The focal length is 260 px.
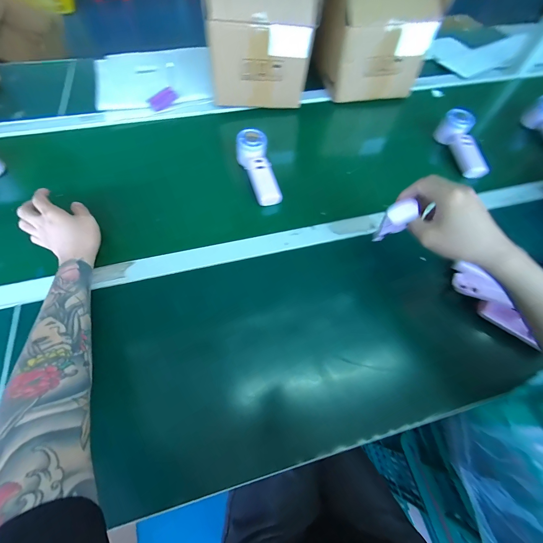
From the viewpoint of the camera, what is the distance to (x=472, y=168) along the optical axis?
0.55 meters

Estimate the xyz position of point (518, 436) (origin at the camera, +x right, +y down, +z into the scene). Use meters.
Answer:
(0.322, 0.215, 0.332)

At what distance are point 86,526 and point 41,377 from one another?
0.14 m

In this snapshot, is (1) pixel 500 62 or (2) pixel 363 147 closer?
(2) pixel 363 147

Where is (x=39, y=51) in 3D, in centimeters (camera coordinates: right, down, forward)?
(-80.5, -76.7, 88.8)

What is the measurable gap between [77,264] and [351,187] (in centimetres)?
85.3

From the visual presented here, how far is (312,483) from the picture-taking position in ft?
1.40

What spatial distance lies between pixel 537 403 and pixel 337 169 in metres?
0.77

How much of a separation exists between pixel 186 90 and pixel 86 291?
1.764 ft

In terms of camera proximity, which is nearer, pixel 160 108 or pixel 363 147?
pixel 160 108

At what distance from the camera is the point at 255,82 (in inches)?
22.88

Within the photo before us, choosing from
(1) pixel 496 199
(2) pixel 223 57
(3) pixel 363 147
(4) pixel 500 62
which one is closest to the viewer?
(2) pixel 223 57

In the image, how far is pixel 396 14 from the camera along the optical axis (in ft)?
2.04

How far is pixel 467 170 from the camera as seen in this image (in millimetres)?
558

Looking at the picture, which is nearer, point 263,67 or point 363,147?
point 263,67

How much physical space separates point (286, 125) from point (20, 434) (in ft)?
2.50

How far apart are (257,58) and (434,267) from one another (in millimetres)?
557

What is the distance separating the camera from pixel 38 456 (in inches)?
8.28

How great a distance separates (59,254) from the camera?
38.4 centimetres

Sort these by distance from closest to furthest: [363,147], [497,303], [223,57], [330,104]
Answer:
[497,303] < [223,57] < [330,104] < [363,147]

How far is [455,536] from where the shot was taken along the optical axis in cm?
52.9

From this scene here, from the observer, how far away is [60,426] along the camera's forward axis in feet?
0.79

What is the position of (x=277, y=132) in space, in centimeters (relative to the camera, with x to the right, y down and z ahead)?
(1.7, -38.6, 70.8)
